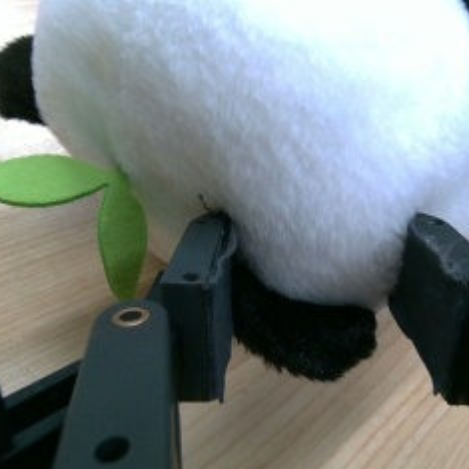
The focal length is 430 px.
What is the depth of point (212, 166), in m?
0.099
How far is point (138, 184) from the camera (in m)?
0.105
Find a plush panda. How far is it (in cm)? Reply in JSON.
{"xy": [320, 116], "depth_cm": 9.4}
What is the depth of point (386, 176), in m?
0.091
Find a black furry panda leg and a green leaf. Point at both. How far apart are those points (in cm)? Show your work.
Black furry panda leg: pixel (310, 338), depth ~ 10.4 cm
Green leaf: pixel (122, 232), depth ~ 10.8 cm
Gap across the image ~ 5.3 cm
Depth gap = 10.8 - 10.4 = 0.4 cm
Distance = sqrt(gap across the image**2 + depth gap**2) = sqrt(5.3**2 + 0.4**2) = 5.3 cm
